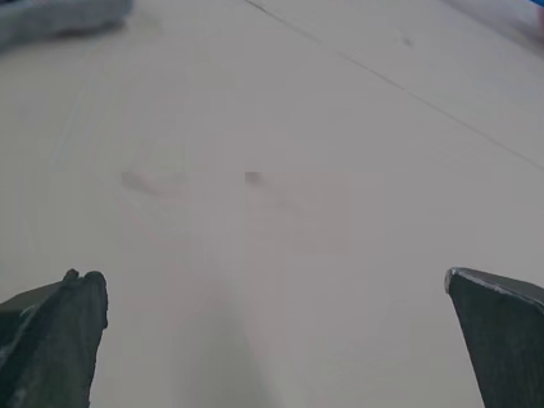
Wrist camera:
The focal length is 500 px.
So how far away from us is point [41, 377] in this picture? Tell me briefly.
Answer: In this image, the depth of point [41, 377] is roughly 63mm.
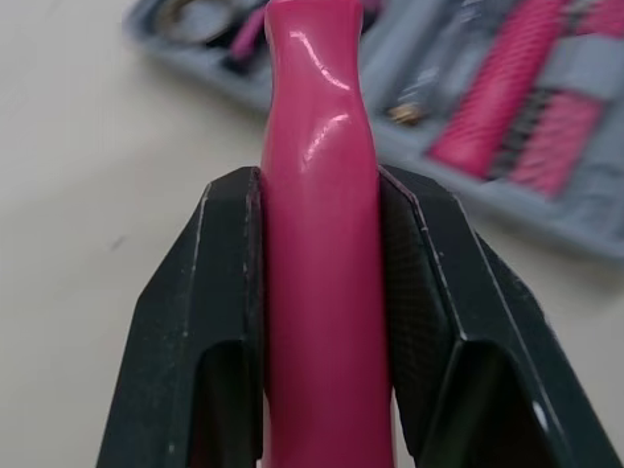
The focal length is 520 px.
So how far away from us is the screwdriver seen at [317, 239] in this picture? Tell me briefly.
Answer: In this image, the depth of the screwdriver seen at [317, 239] is roughly 79mm.
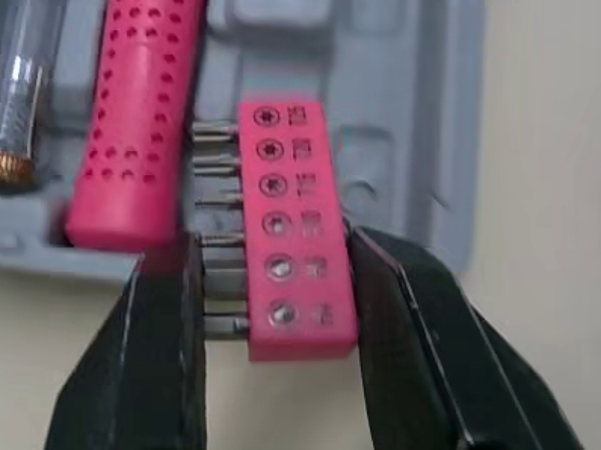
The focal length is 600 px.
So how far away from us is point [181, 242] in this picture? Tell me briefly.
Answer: In this image, the depth of point [181, 242] is roughly 88mm.
